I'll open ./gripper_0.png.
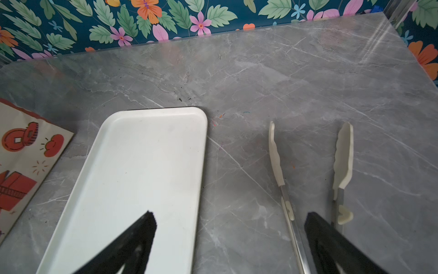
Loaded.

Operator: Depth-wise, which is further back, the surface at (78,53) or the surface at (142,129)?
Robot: the surface at (78,53)
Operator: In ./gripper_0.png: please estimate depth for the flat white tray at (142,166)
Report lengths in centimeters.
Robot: 26.9 cm
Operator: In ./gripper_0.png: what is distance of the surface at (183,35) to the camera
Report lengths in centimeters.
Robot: 44.7 cm
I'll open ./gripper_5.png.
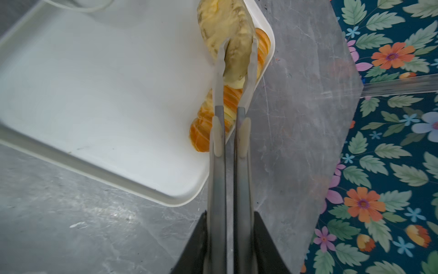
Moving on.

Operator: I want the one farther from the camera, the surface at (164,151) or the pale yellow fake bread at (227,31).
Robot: the surface at (164,151)
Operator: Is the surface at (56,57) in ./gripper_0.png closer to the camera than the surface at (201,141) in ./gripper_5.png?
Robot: nope
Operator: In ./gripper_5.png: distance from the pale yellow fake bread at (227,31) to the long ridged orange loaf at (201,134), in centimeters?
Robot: 11.6 cm
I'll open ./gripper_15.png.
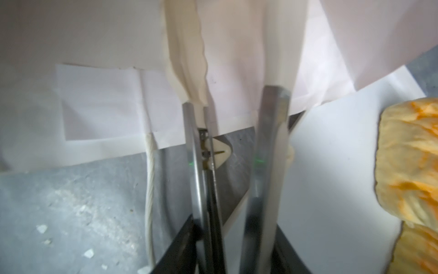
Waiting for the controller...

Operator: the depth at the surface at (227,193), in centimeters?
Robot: 11.6 cm
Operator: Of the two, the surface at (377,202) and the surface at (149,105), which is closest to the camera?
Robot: the surface at (149,105)
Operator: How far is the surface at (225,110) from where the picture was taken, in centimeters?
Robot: 12.0 cm
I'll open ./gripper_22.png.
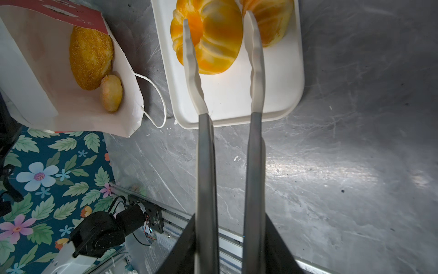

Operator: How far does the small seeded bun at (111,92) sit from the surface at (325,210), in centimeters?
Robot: 47.3 cm
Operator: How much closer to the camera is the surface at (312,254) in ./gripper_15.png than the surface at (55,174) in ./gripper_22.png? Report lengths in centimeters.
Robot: 42.7 cm
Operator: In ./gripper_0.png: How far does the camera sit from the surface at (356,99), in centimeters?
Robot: 26.9 cm
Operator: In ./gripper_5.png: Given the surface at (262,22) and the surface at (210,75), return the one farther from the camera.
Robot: the surface at (262,22)
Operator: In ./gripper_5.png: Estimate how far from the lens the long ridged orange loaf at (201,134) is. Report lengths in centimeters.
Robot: 20.1 cm
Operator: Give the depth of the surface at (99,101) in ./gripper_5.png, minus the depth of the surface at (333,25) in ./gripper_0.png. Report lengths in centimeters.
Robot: -19.5 cm
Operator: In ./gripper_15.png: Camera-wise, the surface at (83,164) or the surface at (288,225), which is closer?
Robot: the surface at (83,164)
